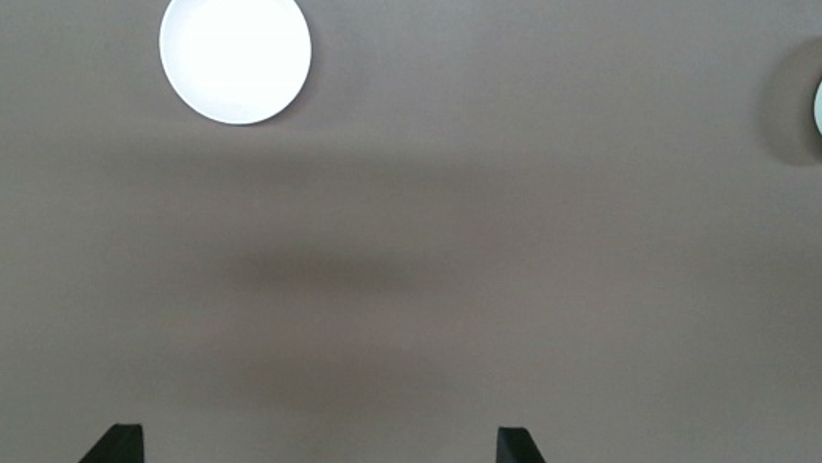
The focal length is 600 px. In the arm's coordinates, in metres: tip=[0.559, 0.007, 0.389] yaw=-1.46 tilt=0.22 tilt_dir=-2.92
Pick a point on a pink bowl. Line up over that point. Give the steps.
Pink bowl: pixel (235, 45)
Going straight down, the gripper lands at: (337, 149)
Error right in the picture: about -0.084 m
Error up in the picture: about 0.094 m
Picture right, in the arm's axes = (cos(yaw), sin(yaw)) = (cos(-1.46), sin(-1.46)) = (0.111, -0.994)
Picture up, in the arm's axes = (-sin(yaw), cos(yaw)) = (0.994, 0.111)
Move = error right * picture right + error up * picture up = -0.084 * (0.111, -0.994) + 0.094 * (0.994, 0.111) = (0.084, 0.094) m
New position = tip + move = (0.559, 0.007) + (0.084, 0.094) = (0.643, 0.101) m
Length of the move = sqrt(0.084^2 + 0.094^2) = 0.126 m
Already lined up (within 0.02 m)? 0.126 >= 0.02, so no
